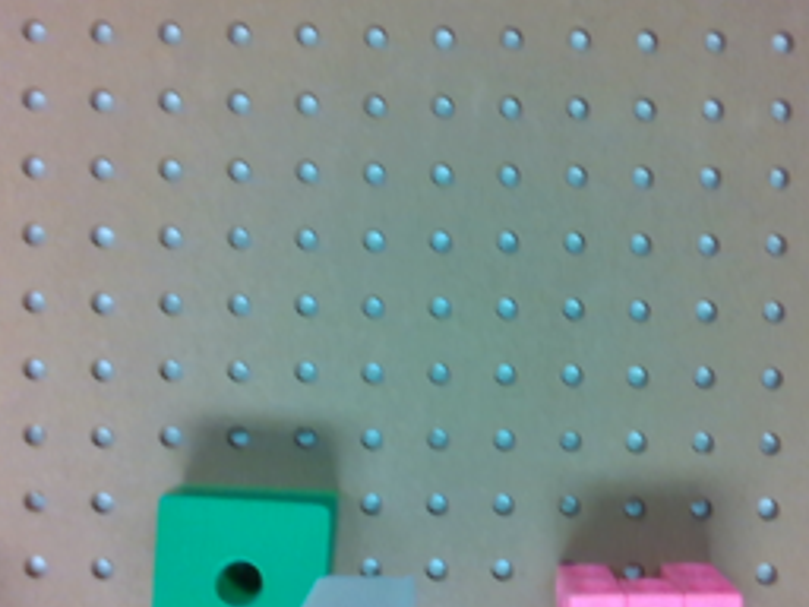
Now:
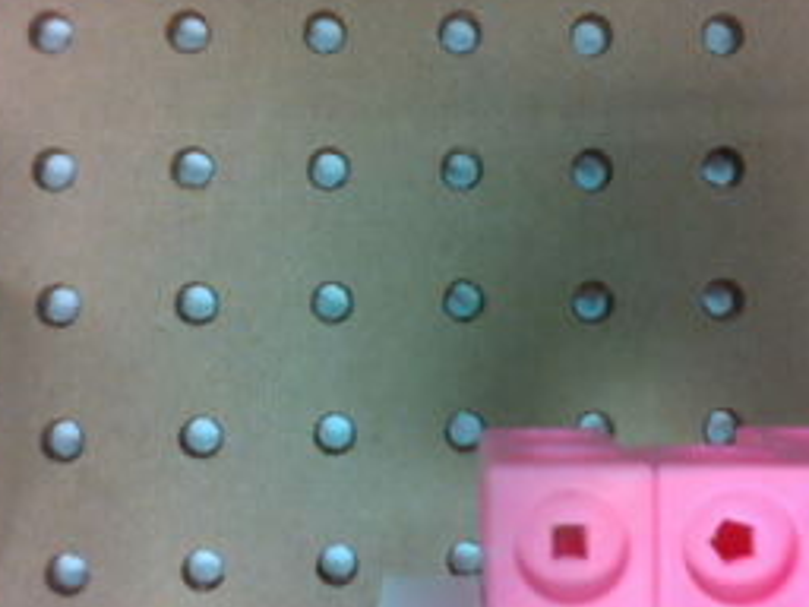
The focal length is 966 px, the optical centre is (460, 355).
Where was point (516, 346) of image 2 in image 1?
[594, 529]
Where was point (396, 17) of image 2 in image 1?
[539, 367]
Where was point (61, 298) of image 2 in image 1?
[370, 497]
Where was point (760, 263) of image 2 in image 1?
[718, 492]
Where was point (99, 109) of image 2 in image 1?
[394, 410]
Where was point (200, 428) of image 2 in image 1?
[435, 563]
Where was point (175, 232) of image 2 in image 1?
[428, 470]
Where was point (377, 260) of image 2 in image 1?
[525, 485]
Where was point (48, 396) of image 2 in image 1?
[365, 548]
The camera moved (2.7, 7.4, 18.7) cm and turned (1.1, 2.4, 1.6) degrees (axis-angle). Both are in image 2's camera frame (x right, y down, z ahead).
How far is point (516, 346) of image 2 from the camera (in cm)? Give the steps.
Match in image 1: (594, 529)
Lens distortion: small
Without the rotation = (594, 529) rotated by (-1.1, -2.4, -1.6) degrees = (558, 544)
Shift in y = 544 - 346 = 198 px
Pixels from centre = 544 - 355 = 189 px
Depth = (focal length * move down - pixels from centre * move ahead) / shift = (966 * 7.4 - 189 * 18.7) / 198 = (7148.4 - 3534.3) / 198 = 3614.1 / 198 = 18.3 cm
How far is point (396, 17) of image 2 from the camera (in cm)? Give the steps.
Match in image 1: (539, 367)
Lens distortion: small
Without the rotation = (539, 367) rotated by (-1.1, -2.4, -1.6) degrees = (499, 384)
Shift in y = 384 - 17 = 367 px
Pixels from centre = 384 - 355 = 29 px
Depth = (focal length * move down - pixels from centre * move ahead) / shift = (966 * 7.4 - 29 * 18.7) / 367 = (7148.4 - 542.3) / 367 = 6606.1 / 367 = 18.0 cm
